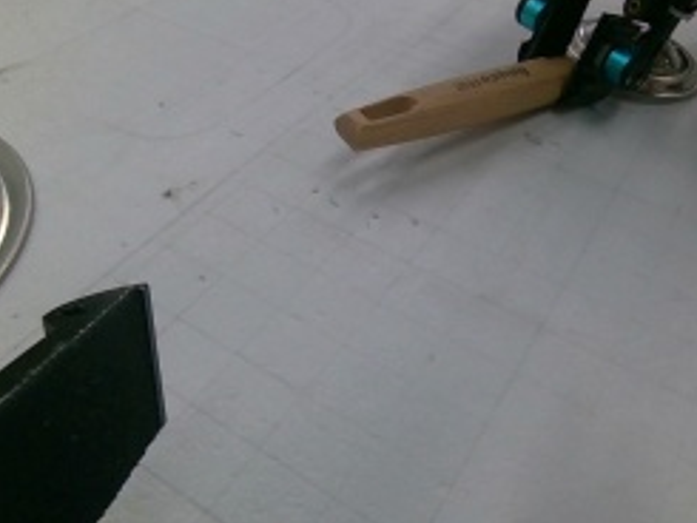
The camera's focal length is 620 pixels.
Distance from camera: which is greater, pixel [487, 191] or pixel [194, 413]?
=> pixel [487, 191]
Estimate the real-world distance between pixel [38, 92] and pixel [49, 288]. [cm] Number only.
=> 11.6
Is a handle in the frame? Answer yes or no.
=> Yes
